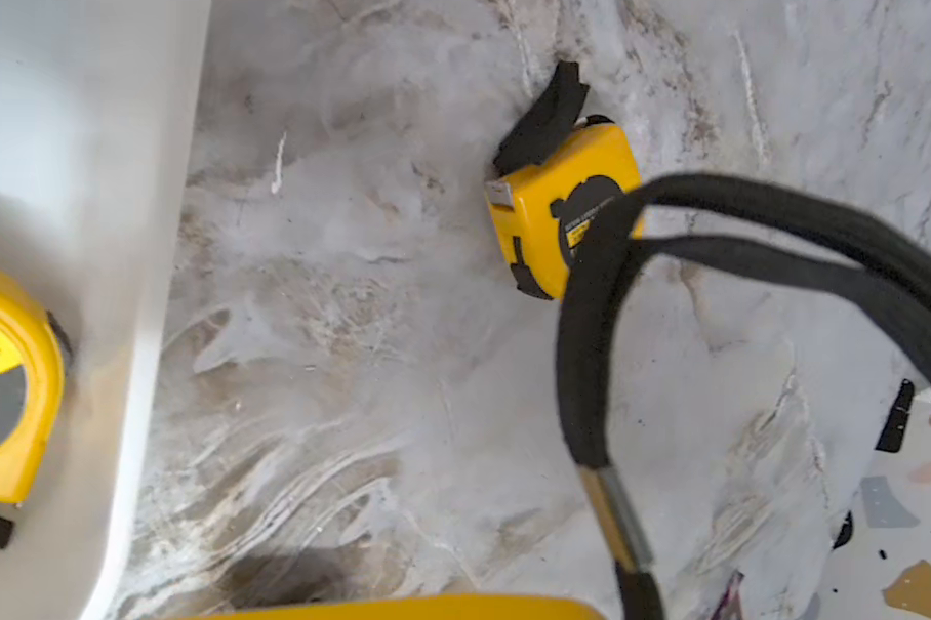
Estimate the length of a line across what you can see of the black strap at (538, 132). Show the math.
True size ≈ 4.1 cm
Opposite edges: (510, 172), (579, 76)
Apparent size = sqrt((579 - 510)^2 + (172 - 76)^2) = 118 px
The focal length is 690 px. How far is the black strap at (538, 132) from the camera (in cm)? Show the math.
Distance = focal length * true size / apparent size = 690 * 4.1 / 118 = 24.0 cm
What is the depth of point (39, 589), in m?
0.176
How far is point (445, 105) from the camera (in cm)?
24.4
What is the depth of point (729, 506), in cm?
41.2
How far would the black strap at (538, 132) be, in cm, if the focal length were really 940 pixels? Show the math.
Distance = focal length * true size / apparent size = 940 * 4.1 / 118 = 32.7 cm
